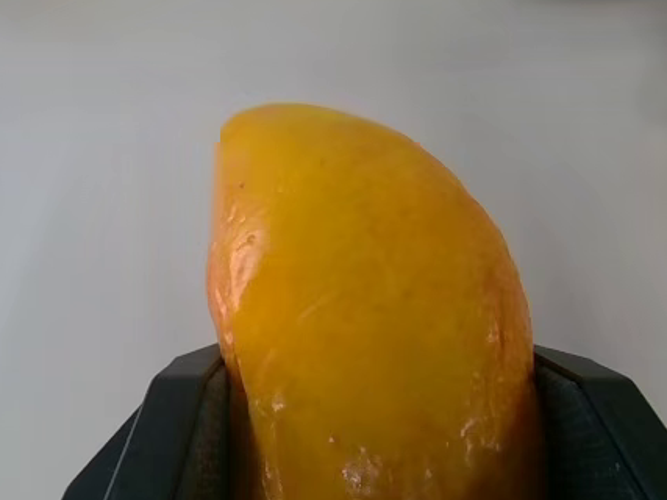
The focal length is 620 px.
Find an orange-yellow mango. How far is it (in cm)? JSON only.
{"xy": [367, 397], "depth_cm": 7.2}
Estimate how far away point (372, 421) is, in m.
0.071
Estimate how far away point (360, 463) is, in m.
0.070
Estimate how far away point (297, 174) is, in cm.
8.6
